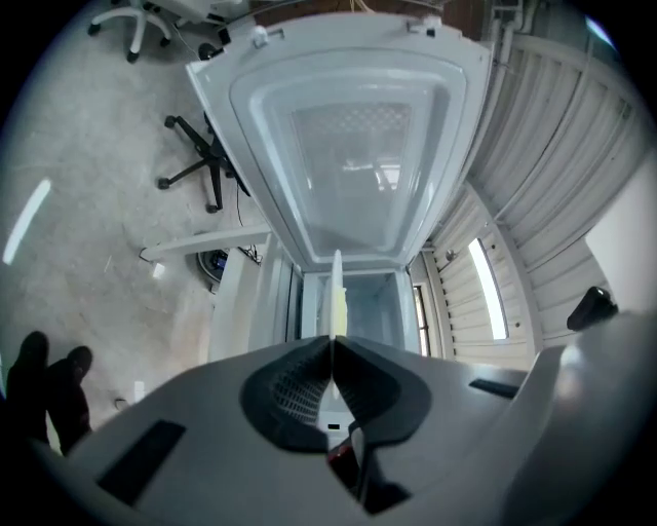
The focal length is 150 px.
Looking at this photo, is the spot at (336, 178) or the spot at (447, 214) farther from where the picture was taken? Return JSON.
{"answer": "spot at (447, 214)"}
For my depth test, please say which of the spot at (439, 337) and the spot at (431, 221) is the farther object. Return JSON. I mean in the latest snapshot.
{"answer": "spot at (439, 337)"}
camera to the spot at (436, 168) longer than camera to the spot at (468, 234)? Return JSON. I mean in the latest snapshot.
{"answer": false}
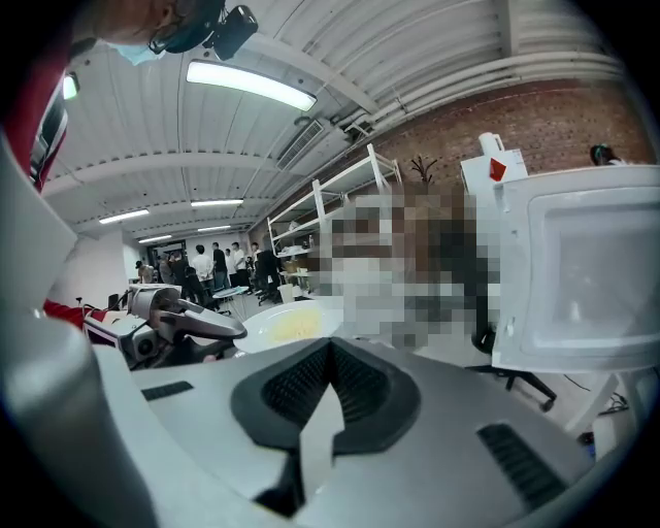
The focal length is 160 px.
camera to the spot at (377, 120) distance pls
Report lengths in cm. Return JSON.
{"answer_cm": 137.5}
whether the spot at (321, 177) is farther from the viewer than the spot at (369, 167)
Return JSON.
{"answer": true}
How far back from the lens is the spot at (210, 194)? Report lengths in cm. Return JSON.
{"answer_cm": 272.4}
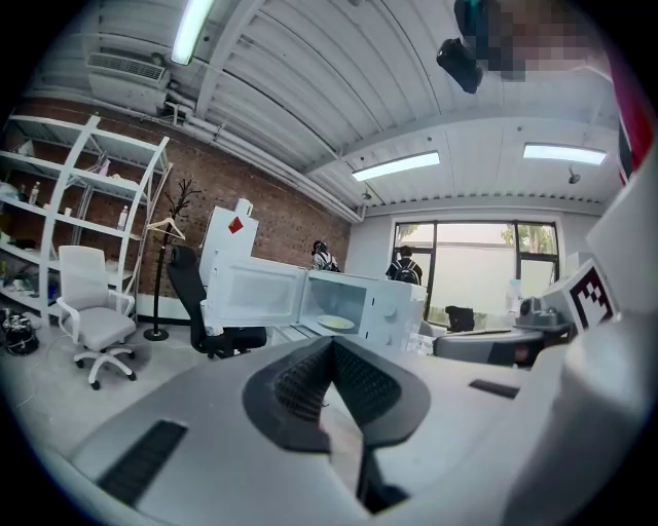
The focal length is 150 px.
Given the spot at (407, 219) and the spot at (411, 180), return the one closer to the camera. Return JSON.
{"answer": "spot at (411, 180)"}
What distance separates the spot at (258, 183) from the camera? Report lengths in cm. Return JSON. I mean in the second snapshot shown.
{"answer_cm": 289.8}
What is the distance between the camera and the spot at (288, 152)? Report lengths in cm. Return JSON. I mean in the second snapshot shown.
{"answer_cm": 193.5}
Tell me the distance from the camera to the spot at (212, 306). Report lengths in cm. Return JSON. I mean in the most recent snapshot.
{"answer_cm": 37.1}
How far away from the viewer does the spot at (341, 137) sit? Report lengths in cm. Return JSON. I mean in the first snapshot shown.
{"answer_cm": 13.2}
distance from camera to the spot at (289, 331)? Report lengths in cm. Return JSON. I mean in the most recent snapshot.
{"answer_cm": 54.6}
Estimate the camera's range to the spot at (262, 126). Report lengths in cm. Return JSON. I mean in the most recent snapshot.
{"answer_cm": 149.6}
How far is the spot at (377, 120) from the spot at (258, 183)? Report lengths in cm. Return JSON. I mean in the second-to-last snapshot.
{"answer_cm": 254.9}
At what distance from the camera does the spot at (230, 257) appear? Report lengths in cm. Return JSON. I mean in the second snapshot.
{"answer_cm": 385.0}
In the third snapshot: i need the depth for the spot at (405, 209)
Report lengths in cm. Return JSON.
{"answer_cm": 278.0}
